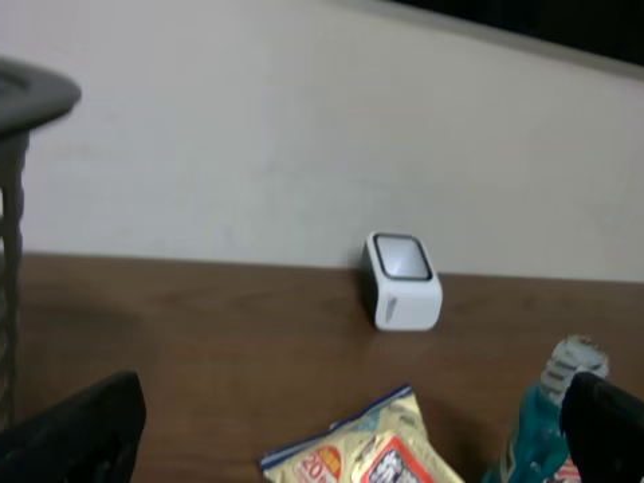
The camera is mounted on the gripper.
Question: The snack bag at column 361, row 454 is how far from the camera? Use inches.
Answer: approximately 11.7 inches

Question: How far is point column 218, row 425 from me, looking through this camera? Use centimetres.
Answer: approximately 38.3 centimetres

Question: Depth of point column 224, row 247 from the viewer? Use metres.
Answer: approximately 0.635 metres

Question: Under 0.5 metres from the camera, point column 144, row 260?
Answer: nope

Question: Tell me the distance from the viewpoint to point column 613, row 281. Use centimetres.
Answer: approximately 81.6 centimetres

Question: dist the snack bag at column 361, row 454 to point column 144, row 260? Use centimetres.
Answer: approximately 42.5 centimetres

